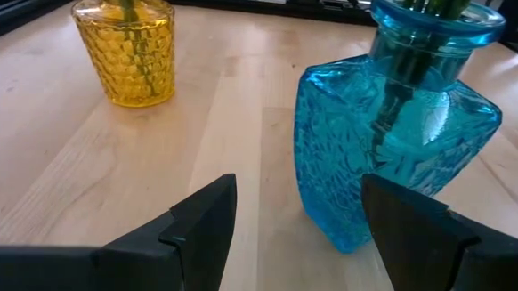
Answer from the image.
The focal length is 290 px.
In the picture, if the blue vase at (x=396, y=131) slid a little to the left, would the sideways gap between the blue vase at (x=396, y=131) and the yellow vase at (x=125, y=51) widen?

no

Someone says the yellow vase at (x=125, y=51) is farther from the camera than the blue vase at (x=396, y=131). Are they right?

yes

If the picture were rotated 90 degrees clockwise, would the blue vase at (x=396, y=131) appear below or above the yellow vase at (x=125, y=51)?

below

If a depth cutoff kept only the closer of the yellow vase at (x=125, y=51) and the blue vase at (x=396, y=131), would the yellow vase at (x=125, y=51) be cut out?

yes

